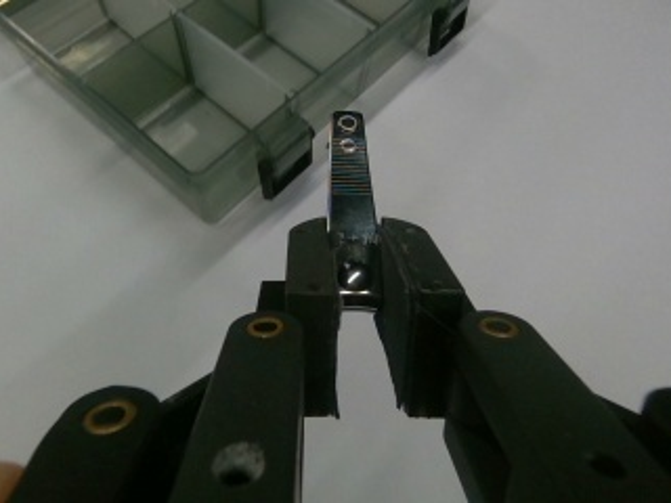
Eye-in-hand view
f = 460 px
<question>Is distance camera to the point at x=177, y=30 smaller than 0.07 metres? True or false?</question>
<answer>false</answer>
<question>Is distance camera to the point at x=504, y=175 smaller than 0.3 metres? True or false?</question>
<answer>true</answer>
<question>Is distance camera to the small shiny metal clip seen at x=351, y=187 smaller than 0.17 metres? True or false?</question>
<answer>true</answer>
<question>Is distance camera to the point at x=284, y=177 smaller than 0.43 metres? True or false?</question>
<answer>true</answer>
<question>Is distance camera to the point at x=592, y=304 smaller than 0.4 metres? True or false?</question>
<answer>true</answer>
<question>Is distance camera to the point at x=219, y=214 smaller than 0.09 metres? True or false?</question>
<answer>false</answer>
